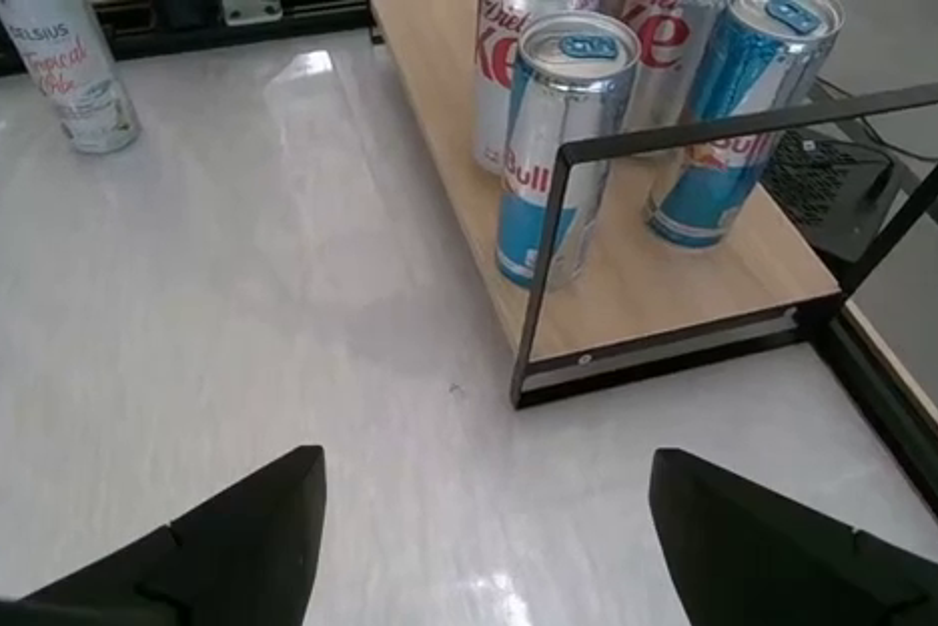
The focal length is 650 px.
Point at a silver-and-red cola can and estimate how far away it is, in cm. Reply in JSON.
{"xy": [55, 33], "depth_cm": 42.1}
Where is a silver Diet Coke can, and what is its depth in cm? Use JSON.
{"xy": [500, 33], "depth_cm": 33.8}
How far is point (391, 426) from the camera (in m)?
0.372
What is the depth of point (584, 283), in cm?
37.0
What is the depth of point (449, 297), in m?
0.426
